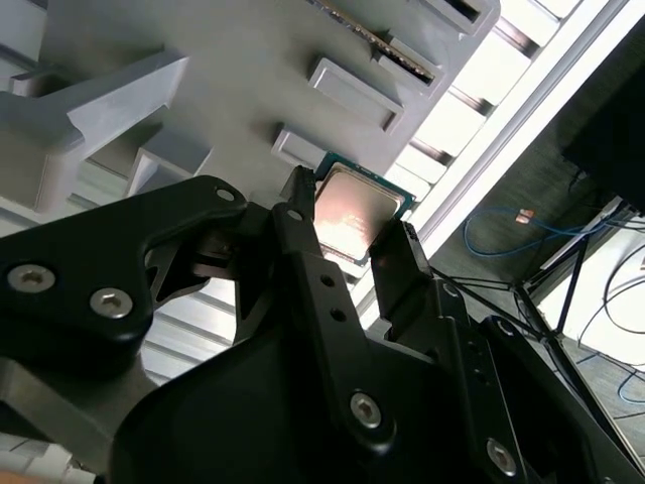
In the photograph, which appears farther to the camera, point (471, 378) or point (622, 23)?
point (622, 23)

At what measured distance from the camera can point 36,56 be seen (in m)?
0.239

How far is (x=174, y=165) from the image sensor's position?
0.740ft

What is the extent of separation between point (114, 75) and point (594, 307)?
58.49 inches

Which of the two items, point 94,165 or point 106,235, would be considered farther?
point 94,165

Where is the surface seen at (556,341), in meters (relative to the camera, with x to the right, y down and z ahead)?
(0.617, 0.266, 1.036)

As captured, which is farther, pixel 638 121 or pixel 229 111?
pixel 638 121

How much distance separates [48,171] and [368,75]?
17.7 cm

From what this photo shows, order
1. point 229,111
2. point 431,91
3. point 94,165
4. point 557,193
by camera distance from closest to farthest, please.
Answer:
point 431,91 < point 229,111 < point 94,165 < point 557,193

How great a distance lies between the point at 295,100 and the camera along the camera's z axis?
0.243m

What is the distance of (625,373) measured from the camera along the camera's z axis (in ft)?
5.418

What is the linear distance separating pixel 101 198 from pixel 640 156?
110.4cm

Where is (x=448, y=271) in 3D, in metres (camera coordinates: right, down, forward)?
(0.447, 0.112, 1.398)

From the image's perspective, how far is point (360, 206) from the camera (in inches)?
5.77

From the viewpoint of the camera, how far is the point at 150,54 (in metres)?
0.231

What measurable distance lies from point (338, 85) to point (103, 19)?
0.450 feet

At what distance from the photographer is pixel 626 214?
3.268 ft

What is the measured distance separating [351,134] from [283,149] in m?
0.044

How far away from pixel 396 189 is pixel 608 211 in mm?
1044

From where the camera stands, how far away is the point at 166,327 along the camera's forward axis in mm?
358

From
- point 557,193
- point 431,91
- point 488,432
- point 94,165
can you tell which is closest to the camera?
point 488,432

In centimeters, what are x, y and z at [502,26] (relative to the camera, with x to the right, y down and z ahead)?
(10.4, -12.3, 22.7)

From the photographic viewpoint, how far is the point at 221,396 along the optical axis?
0.203ft
